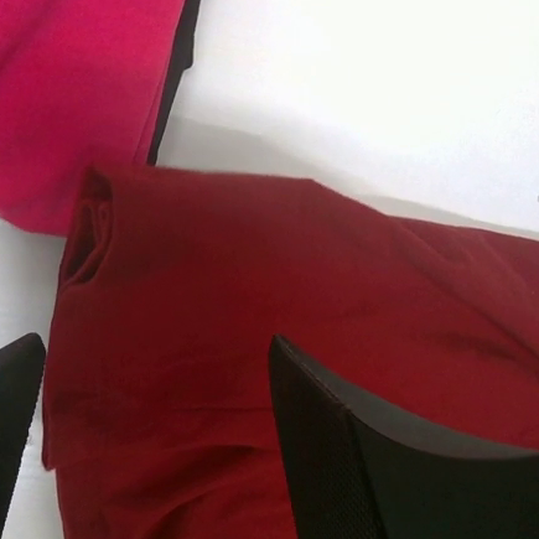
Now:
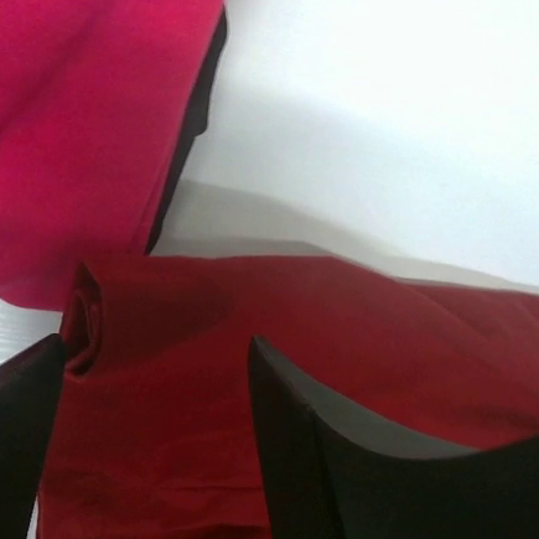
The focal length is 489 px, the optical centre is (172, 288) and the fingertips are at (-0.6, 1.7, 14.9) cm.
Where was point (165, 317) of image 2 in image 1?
[167, 227]
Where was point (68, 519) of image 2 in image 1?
[73, 439]
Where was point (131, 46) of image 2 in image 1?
out of view
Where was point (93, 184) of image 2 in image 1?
[96, 103]
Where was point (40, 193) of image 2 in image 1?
[47, 114]
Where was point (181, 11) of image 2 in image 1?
out of view
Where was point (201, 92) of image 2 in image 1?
[185, 29]
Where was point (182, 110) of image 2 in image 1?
[172, 37]
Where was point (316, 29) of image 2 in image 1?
out of view
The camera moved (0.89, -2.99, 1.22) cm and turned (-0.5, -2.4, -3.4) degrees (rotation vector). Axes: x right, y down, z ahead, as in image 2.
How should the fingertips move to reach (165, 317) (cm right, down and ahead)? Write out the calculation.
Match in image 1: (167, 227)
Lens distortion: small
With the camera's turn undone = (167, 227) rotated by (0.5, 2.4, 3.4) degrees = (191, 223)
Parallax in y = 223 − 317 = -94 px
Pixels from centre = 223 − 288 = -65 px
Depth = (focal length × move down − pixels from centre × move ahead) / parallax = (489 × (-2.99) − (-65) × 1.22) / (-94) = (-1462.11 − (-79.3)) / (-94) = -1382.81 / (-94) = 14.7 cm
Right of the camera = (x − centre x) × depth / focal length = (165 − 172) × 14.7 / 489 = -0.2 cm
Down from the camera = (y − centre y) × depth / focal length = (317 − 288) × 14.7 / 489 = 0.9 cm
Offset = (right, down, depth) − fingertips = (-0.2, 0.9, 14.7) − (-0.6, 1.7, 14.9) = (0.4, -0.8, -0.2) cm
Between the fingers? yes
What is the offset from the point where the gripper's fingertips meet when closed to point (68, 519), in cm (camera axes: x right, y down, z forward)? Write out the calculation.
Match in image 1: (73, 439)
Lens distortion: small
With the camera's turn undone = (73, 439) rotated by (0.5, 2.4, 3.4) degrees = (86, 428)
Parallax in y = 428 − 519 = -91 px
Pixels from centre = 428 − 288 = 140 px
Depth = (focal length × move down − pixels from centre × move ahead) / parallax = (489 × (-2.99) − 140 × 1.22) / (-91) = (-1462.11 − 170.8) / (-91) = -1632.91 / (-91) = 17.9 cm
Right of the camera = (x − centre x) × depth / focal length = (68 − 172) × 17.9 / 489 = -3.8 cm
Down from the camera = (y − centre y) × depth / focal length = (519 − 288) × 17.9 / 489 = 8.5 cm
Offset = (right, down, depth) − fingertips = (-3.8, 8.5, 17.9) − (-0.6, 1.7, 14.9) = (-3.2, 6.8, 3.0) cm
Between the fingers? no
